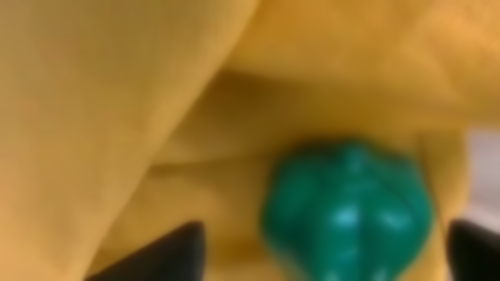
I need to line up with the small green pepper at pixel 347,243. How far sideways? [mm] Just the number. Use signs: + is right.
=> 3
